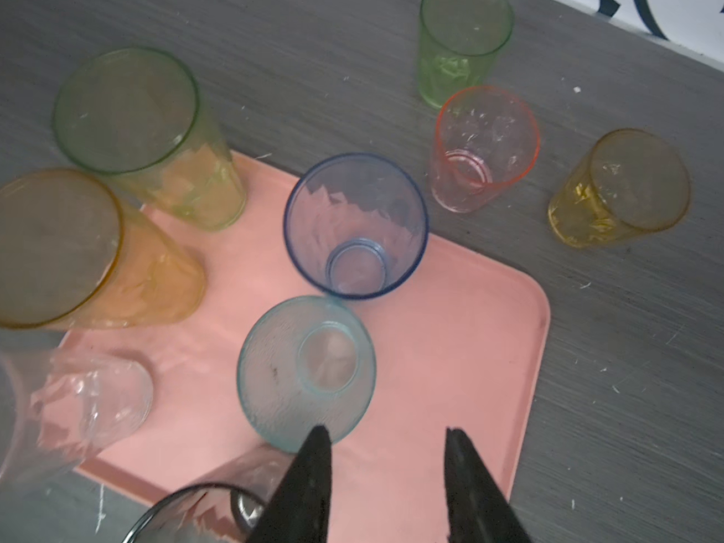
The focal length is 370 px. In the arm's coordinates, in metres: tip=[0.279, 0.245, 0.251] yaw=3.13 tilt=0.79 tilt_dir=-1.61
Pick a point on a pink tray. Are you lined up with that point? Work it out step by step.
Pink tray: pixel (459, 329)
Going straight down, the gripper lands at: (380, 389)
Error right in the image: about 0.071 m
Error up in the image: about 0.047 m
Image right, in the arm's axes = (cos(yaw), sin(yaw)) = (cos(3.13), sin(3.13)) = (-1.000, 0.012)
Image up, in the arm's axes = (-sin(yaw), cos(yaw)) = (-0.012, -1.000)
Move = error right * image right + error up * image up = 0.071 * (-1.000, 0.012) + 0.047 * (-0.012, -1.000) = (-0.072, -0.046) m
Goal = tip + move = (0.279, 0.245) + (-0.072, -0.046) = (0.207, 0.199) m
Distance to move = sqrt((-0.072)^2 + (-0.046)^2) = 0.085 m
Lined up (within 0.02 m)? 0.085 >= 0.02, so no
